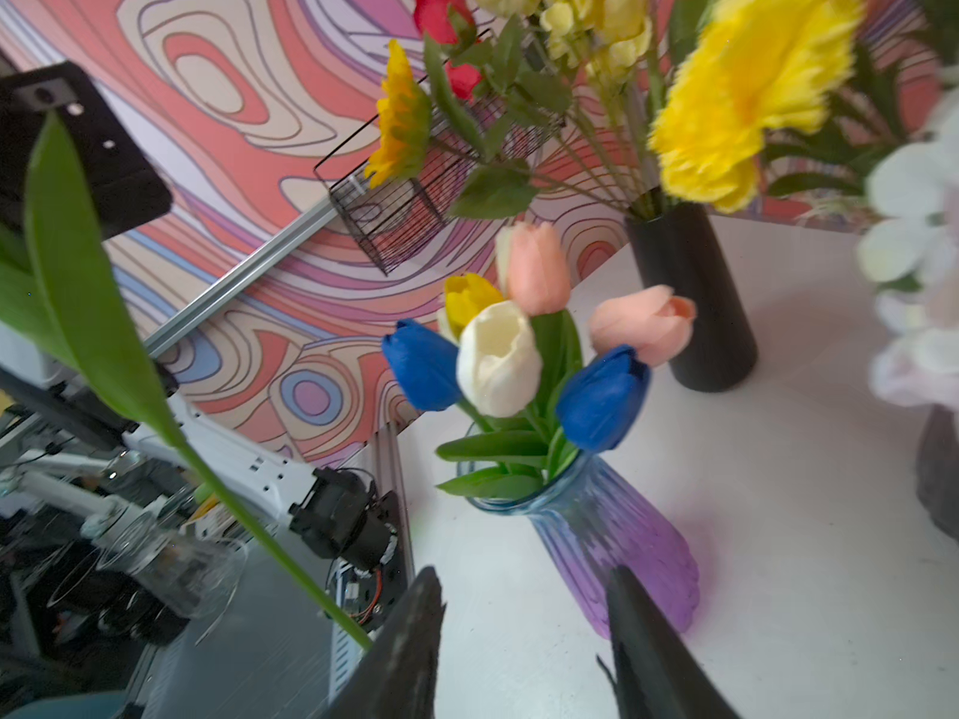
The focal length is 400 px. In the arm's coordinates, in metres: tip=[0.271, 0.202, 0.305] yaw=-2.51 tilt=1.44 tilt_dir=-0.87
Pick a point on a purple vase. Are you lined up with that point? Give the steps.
Purple vase: at (614, 523)
Going straight down, the gripper lands: below the image
Gap right in the image ≈ -0.015 m
Gap up in the image ≈ 0.123 m
Image right, in the arm's axes = (cos(yaw), sin(yaw)) = (cos(-2.51), sin(-2.51)) = (-0.807, -0.590)
Image up, in the arm's axes = (-sin(yaw), cos(yaw)) = (0.590, -0.807)
Move = gap right * image right + gap up * image up = -0.015 * (-0.807, -0.590) + 0.123 * (0.590, -0.807) = (0.085, -0.090) m
New position = tip + move = (0.271, 0.202) + (0.085, -0.090) = (0.356, 0.112) m
Length of the move = sqrt(0.085^2 + (-0.090)^2) = 0.124 m
Lined up (within 0.02 m)? 0.124 >= 0.02, so no
